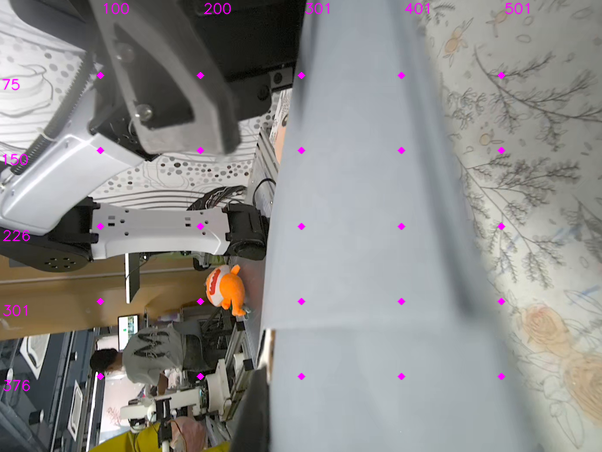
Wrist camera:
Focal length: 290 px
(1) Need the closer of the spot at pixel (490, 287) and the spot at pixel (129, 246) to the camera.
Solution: spot at pixel (490, 287)
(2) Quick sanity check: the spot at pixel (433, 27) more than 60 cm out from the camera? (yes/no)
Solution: No
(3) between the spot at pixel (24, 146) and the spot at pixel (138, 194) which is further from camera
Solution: spot at pixel (138, 194)
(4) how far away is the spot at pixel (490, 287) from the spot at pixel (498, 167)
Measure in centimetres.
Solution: 9.3
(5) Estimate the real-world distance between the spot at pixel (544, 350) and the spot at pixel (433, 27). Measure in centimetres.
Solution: 28.0
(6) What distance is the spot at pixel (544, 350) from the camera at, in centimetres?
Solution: 23.4
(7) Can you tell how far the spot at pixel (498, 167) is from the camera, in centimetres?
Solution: 25.6
